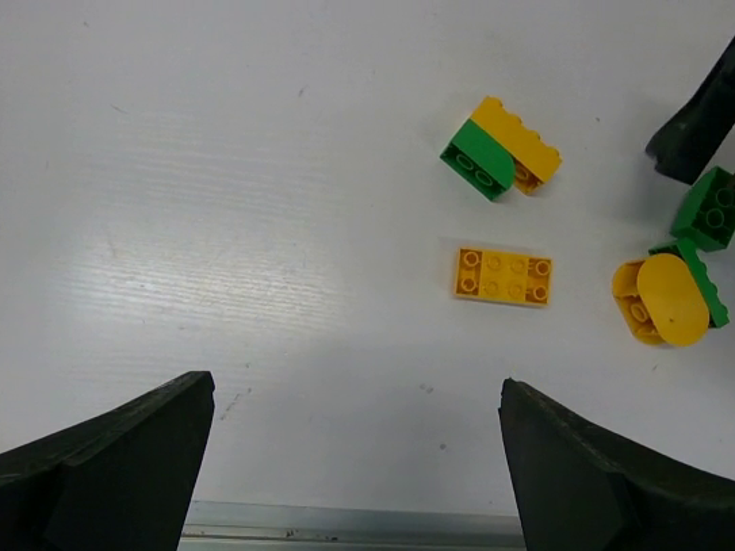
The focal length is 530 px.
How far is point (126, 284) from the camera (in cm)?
33.3
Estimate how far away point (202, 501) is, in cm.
34.0
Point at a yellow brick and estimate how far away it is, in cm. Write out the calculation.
Location: (493, 276)
Edge pixels: (456, 272), (548, 282)
Size in pixels = √((548 − 456)² + (282 − 272)²) = 93 px
Physical size ≈ 6.2 cm
Depth = focal length × physical size ÷ size in pixels = 530 × 6.2 ÷ 93 = 35.3 cm
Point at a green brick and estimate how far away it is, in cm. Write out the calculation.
Location: (714, 206)
Edge pixels: (695, 242), (730, 173)
Size in pixels = √((730 − 695)² + (242 − 173)²) = 77 px
Physical size ≈ 5.2 cm
Depth = focal length × physical size ÷ size in pixels = 530 × 5.2 ÷ 77 = 35.8 cm
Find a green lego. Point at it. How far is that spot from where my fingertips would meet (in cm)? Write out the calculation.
Where the fingertips would meet: pixel (353, 389), depth ≈ 14.9 cm
Green lego: pixel (475, 156), depth ≈ 32.7 cm
Forward = object depth − fingertip depth = 32.7 − 14.9 = 17.8 cm
Right of the fingertips ≈ 6.8 cm
Down from the fingertips ≈ -12.4 cm
Total distance = √(forward² + right² + down²) = √(17.8² + 6.8² + (-12.4)²) = 22.7 cm
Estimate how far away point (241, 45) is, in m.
0.34
